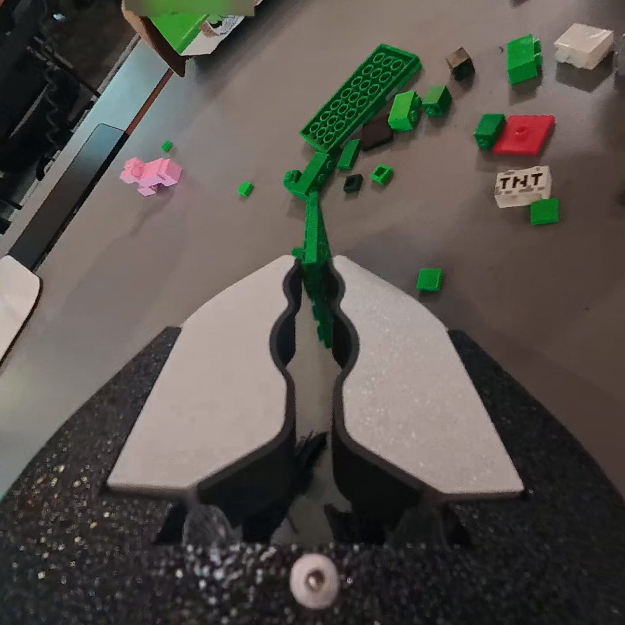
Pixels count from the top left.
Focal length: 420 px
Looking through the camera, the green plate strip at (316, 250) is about 13 cm away.
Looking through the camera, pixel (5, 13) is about 121 cm away.
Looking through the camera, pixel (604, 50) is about 15 cm away.
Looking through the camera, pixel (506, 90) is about 17 cm away.
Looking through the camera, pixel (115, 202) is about 35 cm away.
